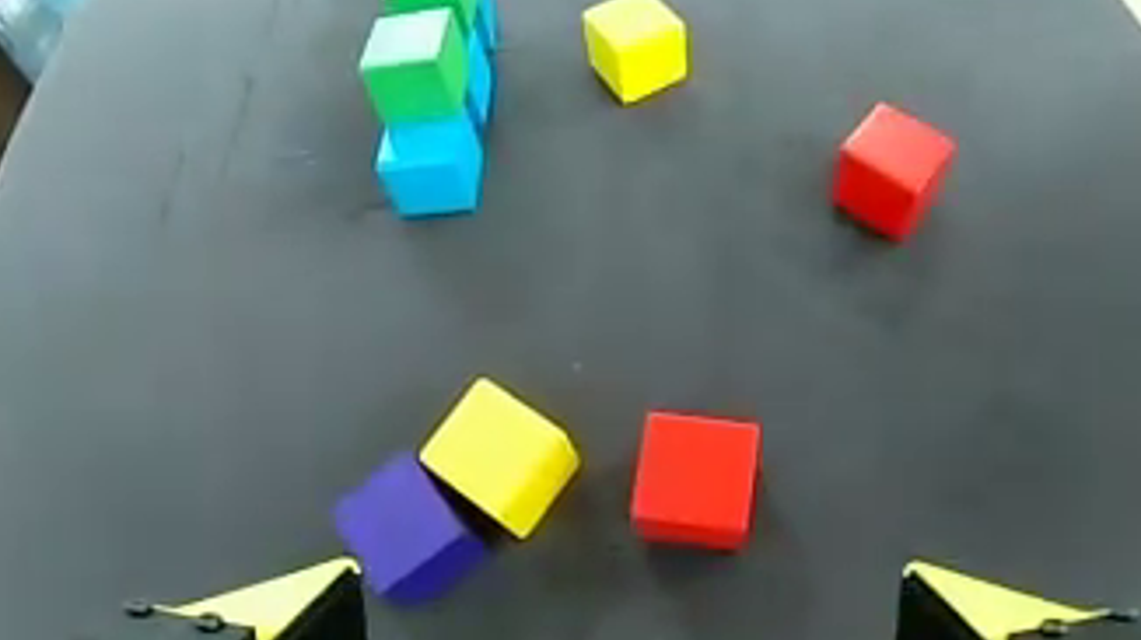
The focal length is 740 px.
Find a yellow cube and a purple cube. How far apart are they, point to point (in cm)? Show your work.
Yellow cube: at (491, 449), depth ≈ 19.6 cm
Purple cube: at (397, 519), depth ≈ 18.9 cm
Difference in the image plane ≈ 3.2 cm
Depth difference = 19.6 - 18.9 = 0.7 cm
Straight-line distance = √(difference in the image plane² + depth difference²) = √(3.2² + 0.7²) = 3.3 cm
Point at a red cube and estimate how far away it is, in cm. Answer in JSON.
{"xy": [894, 159], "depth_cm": 23.1}
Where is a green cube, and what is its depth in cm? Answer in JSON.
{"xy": [411, 61], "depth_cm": 23.4}
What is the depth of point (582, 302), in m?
0.25
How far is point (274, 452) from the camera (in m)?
0.23
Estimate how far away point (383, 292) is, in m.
0.26
